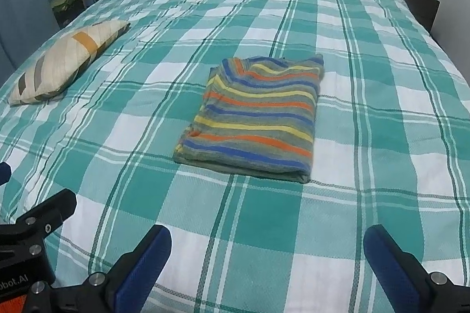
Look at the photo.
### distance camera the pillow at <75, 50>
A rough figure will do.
45 centimetres

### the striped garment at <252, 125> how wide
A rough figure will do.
18 centimetres

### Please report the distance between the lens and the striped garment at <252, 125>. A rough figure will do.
35 centimetres

